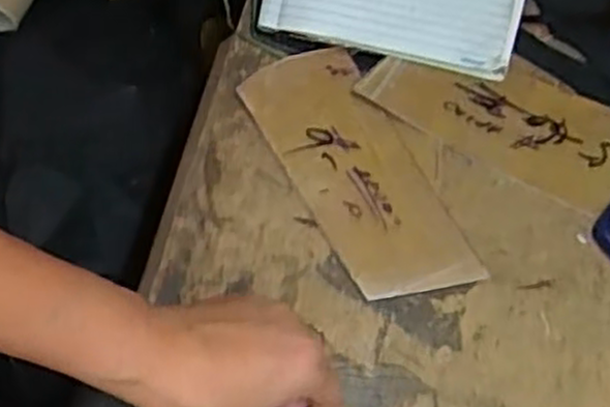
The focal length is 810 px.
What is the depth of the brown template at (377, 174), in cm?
47.1
